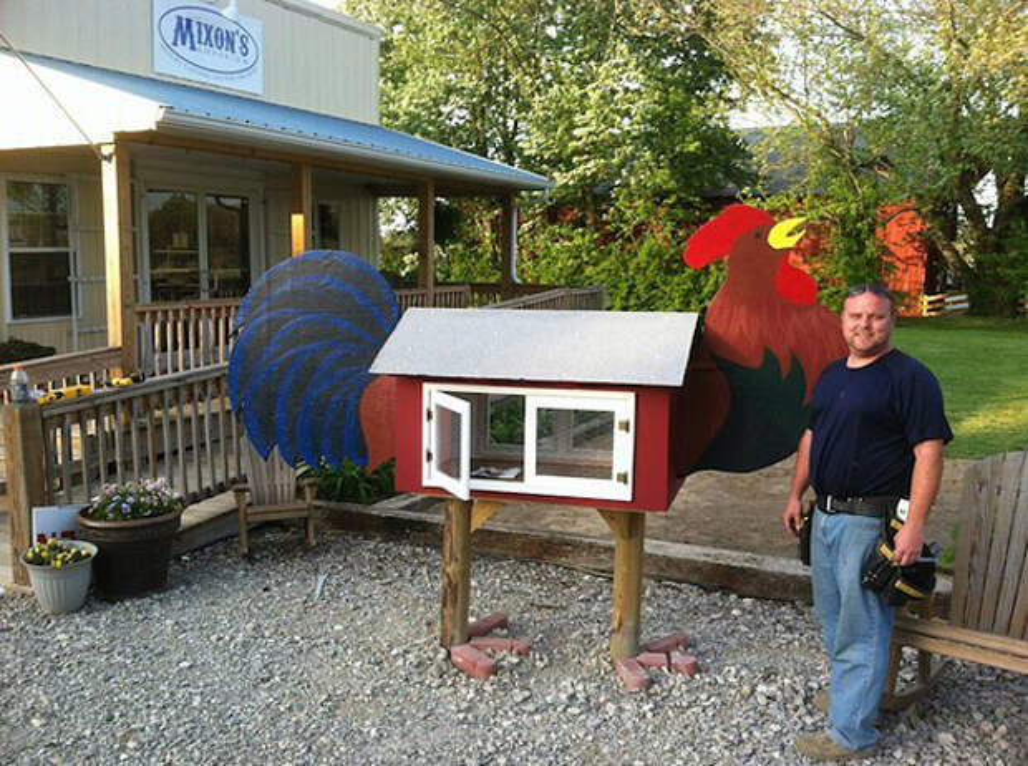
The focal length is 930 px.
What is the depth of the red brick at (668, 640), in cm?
450.4
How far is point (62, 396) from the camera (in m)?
5.729
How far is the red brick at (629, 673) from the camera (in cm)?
418.0
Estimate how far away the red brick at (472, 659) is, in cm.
431.6
